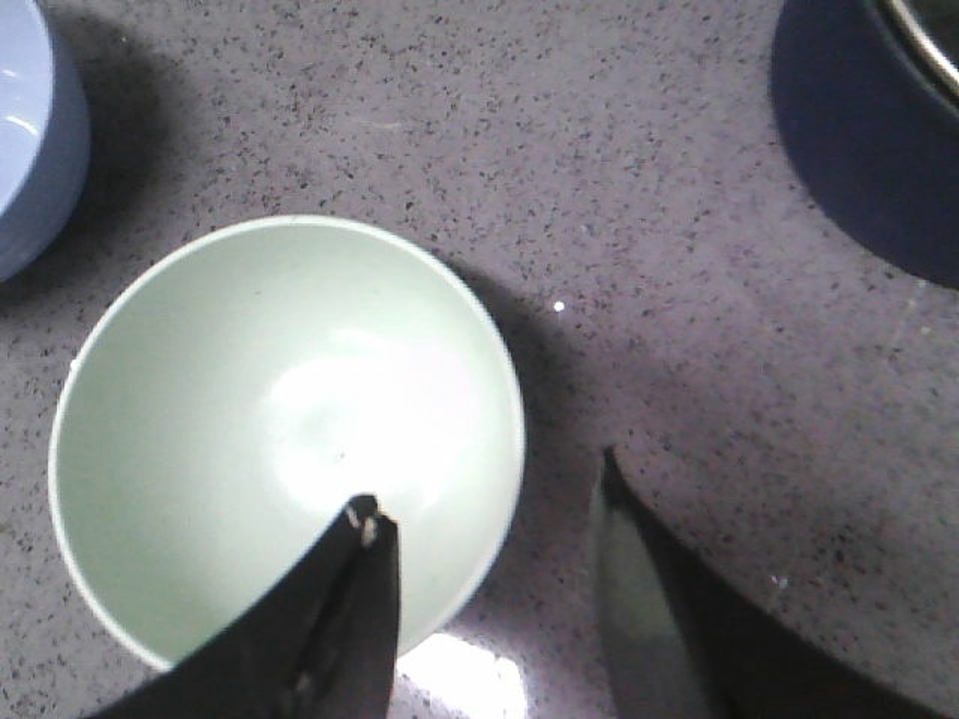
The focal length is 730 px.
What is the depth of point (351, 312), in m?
0.245
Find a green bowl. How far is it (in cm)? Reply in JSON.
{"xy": [286, 435], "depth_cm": 25.1}
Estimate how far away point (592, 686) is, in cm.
22.5
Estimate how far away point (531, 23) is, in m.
0.286
